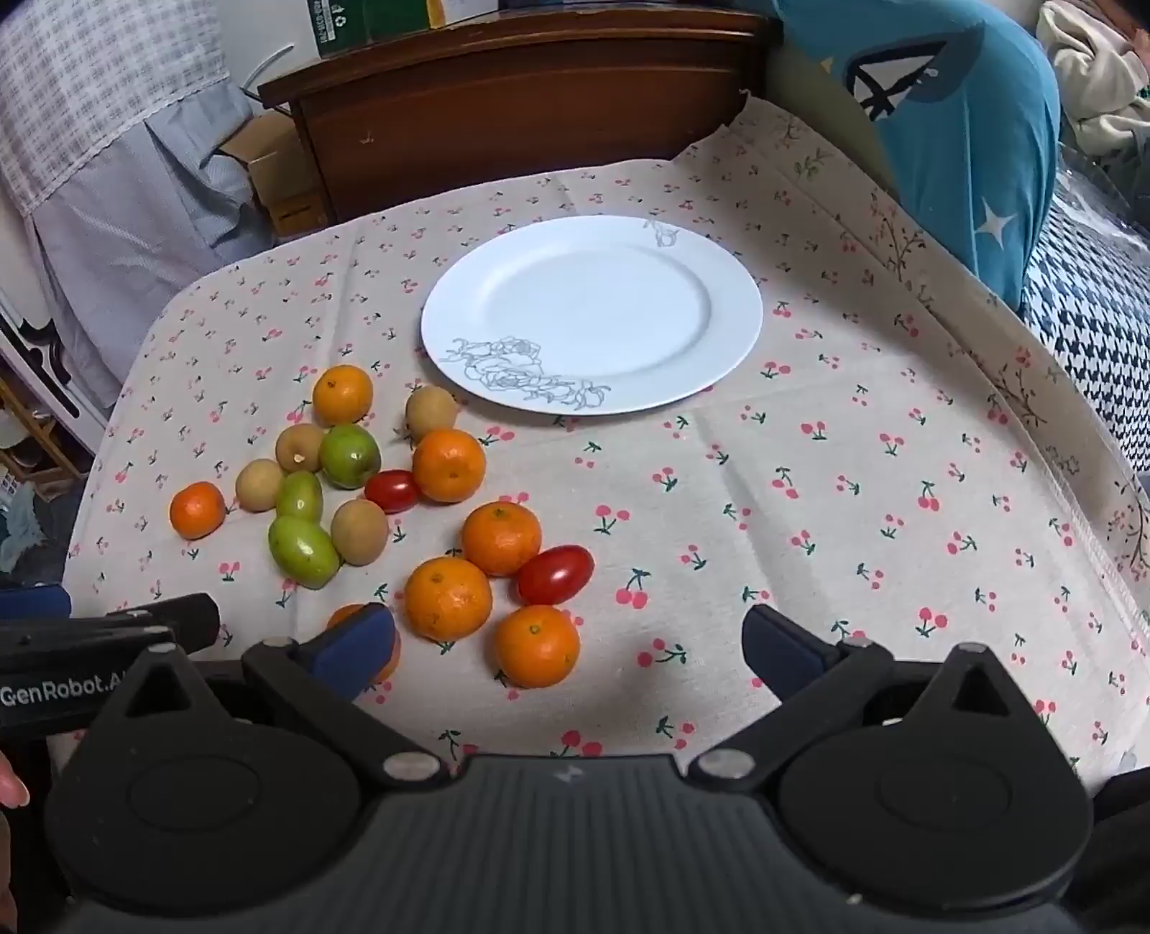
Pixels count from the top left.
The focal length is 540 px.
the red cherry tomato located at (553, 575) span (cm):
3.1
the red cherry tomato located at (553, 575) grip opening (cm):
2.1
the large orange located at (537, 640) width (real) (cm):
2.9
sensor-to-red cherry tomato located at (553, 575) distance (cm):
19.9
